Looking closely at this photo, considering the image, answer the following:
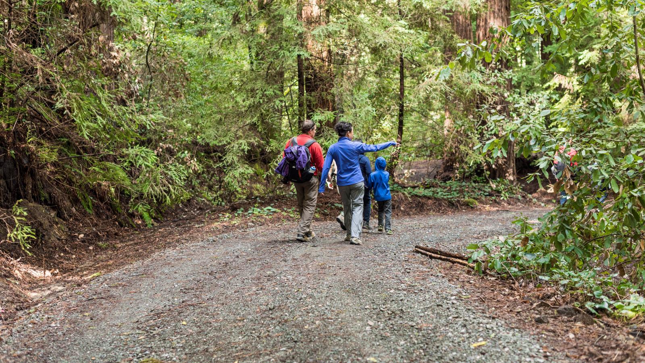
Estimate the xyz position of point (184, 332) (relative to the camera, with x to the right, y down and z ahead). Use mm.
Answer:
(-1284, 1405, 4320)

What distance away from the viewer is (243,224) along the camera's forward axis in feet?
34.2

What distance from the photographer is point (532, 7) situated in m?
4.96

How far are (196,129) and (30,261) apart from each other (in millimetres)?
5574

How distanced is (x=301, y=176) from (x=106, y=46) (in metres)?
4.32

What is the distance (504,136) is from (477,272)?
170 centimetres

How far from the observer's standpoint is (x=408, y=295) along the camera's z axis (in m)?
4.73

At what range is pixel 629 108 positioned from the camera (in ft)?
18.9

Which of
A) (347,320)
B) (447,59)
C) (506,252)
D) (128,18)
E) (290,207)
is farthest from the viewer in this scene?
(447,59)

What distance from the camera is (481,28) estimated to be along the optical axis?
16.5 metres

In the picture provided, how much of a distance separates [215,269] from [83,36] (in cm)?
448

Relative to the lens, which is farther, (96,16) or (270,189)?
(270,189)

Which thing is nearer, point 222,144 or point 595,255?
point 595,255

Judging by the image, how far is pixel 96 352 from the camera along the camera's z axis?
4.05 metres

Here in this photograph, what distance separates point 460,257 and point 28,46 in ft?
23.7

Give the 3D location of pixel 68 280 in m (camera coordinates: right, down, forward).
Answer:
(-3.55, 1.38, 6.48)

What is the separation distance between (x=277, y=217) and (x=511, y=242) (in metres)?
6.38

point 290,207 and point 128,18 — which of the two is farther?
point 290,207

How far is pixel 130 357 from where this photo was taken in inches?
154

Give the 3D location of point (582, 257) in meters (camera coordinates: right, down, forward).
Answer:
(2.98, 0.87, 5.30)

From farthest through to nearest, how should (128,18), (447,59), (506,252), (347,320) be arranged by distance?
1. (447,59)
2. (128,18)
3. (506,252)
4. (347,320)

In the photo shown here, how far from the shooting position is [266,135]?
12.4 metres

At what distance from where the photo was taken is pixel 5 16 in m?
6.57
